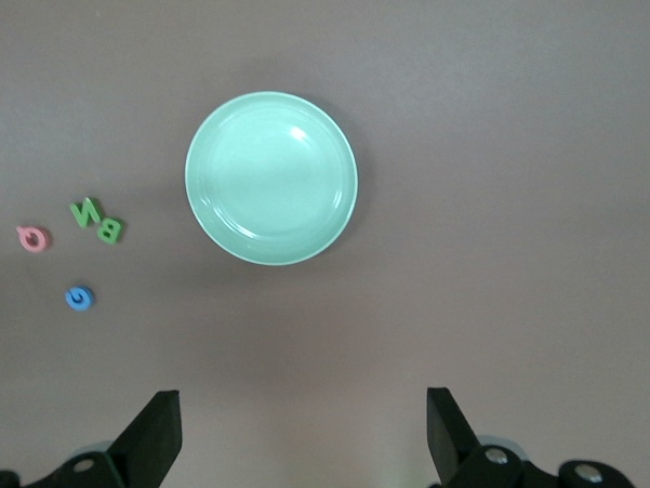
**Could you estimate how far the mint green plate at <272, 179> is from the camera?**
0.499 meters.

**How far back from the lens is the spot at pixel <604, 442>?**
0.581 meters.

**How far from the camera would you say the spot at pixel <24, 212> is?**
0.530 meters.

